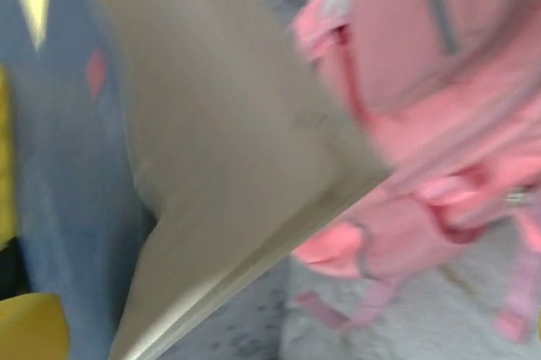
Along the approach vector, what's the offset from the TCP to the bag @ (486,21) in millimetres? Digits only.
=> 203
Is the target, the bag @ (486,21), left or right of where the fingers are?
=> right
